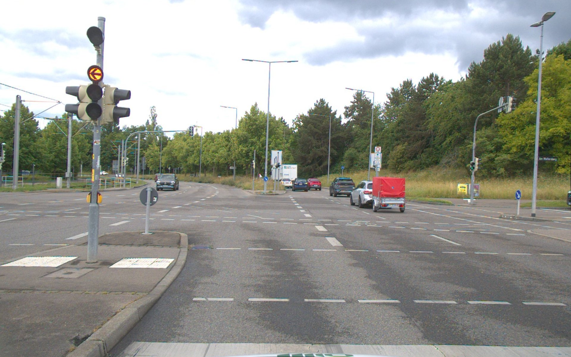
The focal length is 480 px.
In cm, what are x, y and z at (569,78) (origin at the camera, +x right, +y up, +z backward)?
(2747, 915, -4728)

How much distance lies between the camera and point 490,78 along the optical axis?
55065 millimetres

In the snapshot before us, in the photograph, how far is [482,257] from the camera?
31.3ft

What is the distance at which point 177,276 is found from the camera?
23.6 ft

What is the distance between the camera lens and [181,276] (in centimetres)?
732

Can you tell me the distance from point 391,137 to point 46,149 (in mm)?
53415

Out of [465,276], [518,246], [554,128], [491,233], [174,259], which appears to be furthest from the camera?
[554,128]

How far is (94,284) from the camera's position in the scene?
21.3 ft

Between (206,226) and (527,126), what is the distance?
42.1m

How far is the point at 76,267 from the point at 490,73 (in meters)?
53.7

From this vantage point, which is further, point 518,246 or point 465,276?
point 518,246

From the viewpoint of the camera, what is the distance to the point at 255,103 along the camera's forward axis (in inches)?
2499

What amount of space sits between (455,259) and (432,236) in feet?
12.3

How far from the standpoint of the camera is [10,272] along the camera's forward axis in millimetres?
7092

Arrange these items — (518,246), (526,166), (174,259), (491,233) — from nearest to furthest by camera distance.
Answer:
(174,259), (518,246), (491,233), (526,166)

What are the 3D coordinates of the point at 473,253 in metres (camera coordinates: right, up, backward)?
(3.79, -1.54, -9.94)

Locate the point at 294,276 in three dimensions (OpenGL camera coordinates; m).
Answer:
(0.07, -1.51, -7.58)

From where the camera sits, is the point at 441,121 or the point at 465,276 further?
the point at 441,121

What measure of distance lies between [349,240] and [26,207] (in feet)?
54.2

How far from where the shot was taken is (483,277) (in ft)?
24.9

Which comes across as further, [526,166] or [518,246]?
[526,166]

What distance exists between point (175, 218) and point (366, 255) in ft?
30.8

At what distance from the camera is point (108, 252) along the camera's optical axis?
913 cm
